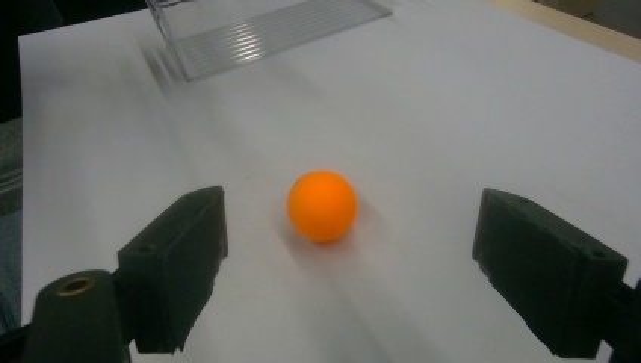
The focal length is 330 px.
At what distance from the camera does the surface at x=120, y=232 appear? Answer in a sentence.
The depth of the surface at x=120, y=232 is 21.2 centimetres.
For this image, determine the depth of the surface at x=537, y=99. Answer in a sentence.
The surface at x=537, y=99 sits 28.0 centimetres from the camera.
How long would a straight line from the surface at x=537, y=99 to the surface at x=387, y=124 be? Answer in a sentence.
The actual distance between the surface at x=537, y=99 and the surface at x=387, y=124 is close to 13.4 centimetres.
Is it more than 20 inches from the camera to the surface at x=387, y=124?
no
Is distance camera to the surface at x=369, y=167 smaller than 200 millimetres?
no
